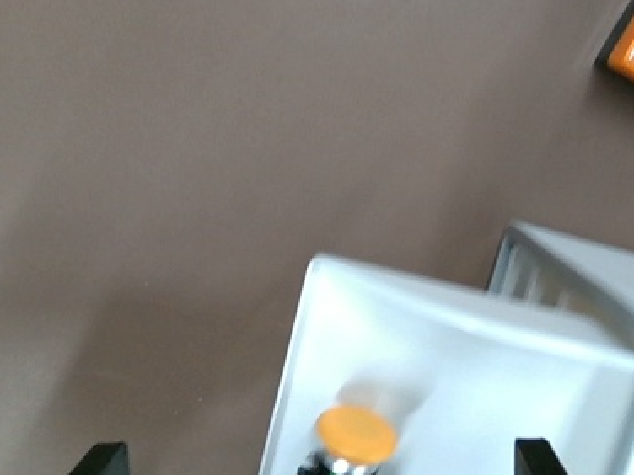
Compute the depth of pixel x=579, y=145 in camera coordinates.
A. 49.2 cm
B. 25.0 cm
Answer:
A
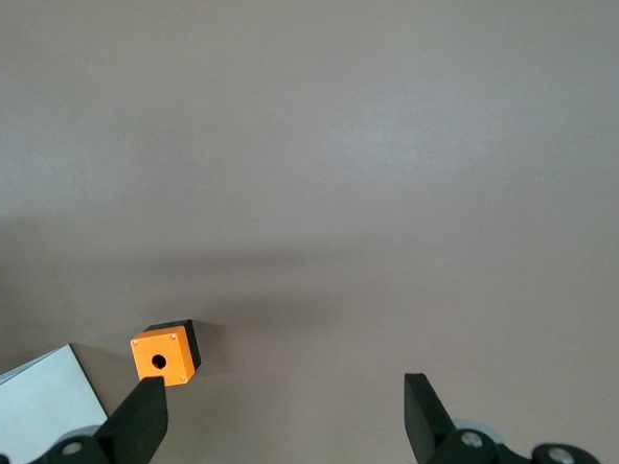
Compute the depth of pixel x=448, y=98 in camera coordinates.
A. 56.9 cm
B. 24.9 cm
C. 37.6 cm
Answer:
A
